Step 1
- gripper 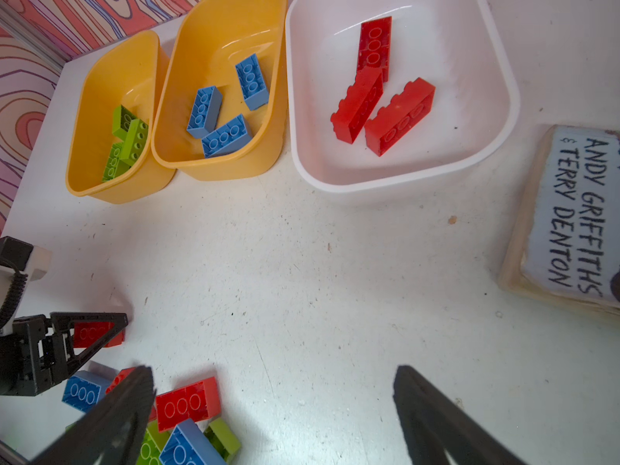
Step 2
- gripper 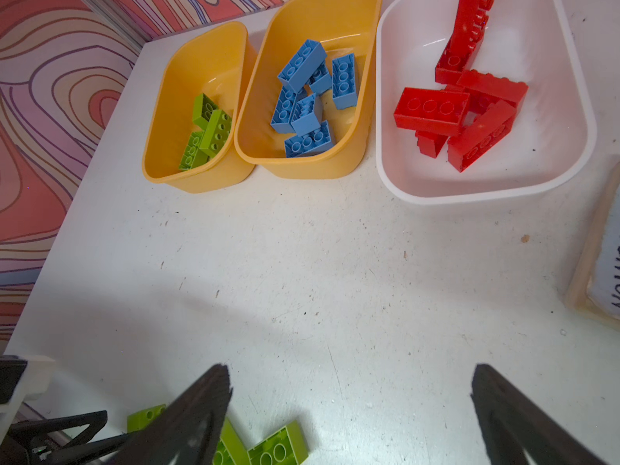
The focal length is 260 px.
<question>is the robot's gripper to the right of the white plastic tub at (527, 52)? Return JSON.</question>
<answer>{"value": false}</answer>
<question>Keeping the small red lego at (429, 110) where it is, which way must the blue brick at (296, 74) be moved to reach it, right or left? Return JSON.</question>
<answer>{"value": "right"}</answer>
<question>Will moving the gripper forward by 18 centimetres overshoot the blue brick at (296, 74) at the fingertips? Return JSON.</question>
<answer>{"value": false}</answer>
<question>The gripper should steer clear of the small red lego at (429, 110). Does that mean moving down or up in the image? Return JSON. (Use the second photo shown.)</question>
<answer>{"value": "down"}</answer>
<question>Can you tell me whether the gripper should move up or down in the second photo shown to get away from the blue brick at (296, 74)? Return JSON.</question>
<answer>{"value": "down"}</answer>
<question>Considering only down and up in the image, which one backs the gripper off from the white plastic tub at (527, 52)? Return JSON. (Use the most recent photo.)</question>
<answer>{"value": "down"}</answer>
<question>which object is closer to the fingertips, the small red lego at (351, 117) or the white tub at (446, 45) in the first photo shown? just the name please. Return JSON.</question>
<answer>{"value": "small red lego"}</answer>
